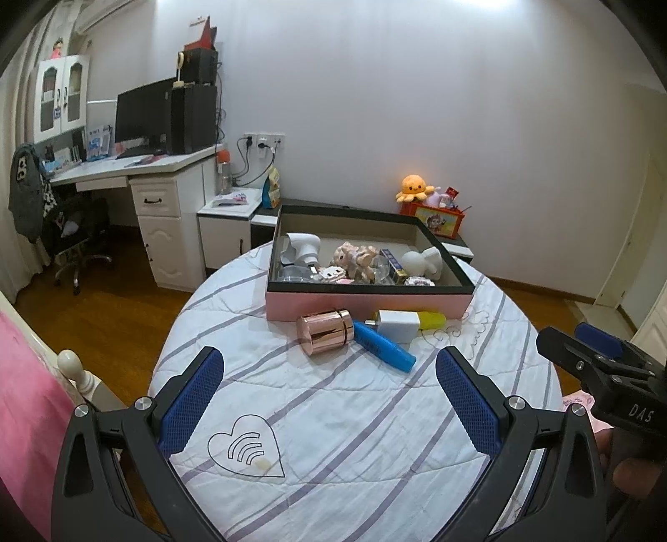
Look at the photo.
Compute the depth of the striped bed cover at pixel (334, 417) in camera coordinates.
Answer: 0.213 m.
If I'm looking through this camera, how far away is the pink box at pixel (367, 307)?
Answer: 0.308 m.
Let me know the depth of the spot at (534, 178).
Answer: 1.229 m.
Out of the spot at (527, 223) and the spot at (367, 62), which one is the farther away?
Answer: The spot at (527, 223).
